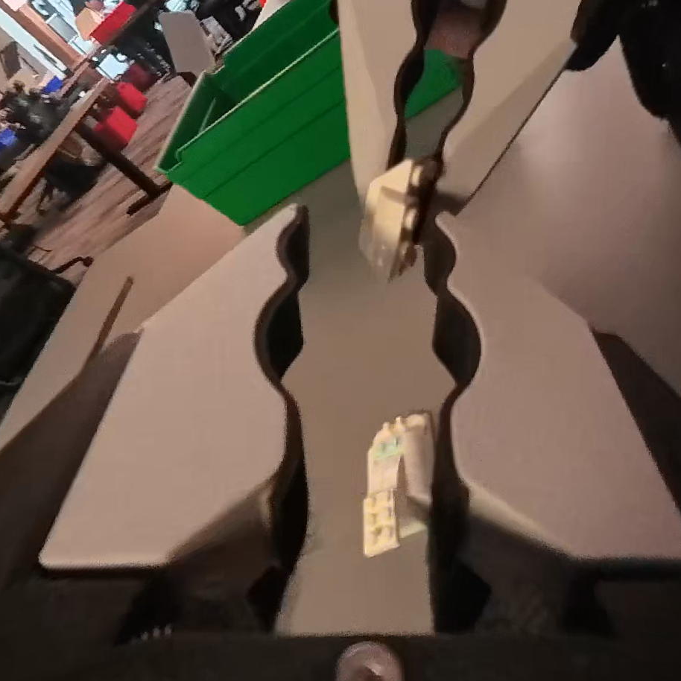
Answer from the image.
Is the point at (611, 315) or is the point at (544, 211) the farther one from the camera?
Answer: the point at (544, 211)
Tell me if the point at (139, 11) is nearer to the camera than 70 inches.
Answer: no
How long would a straight line from the point at (69, 325) to the point at (366, 667) be, in inches?
Answer: roughly 32.4 inches
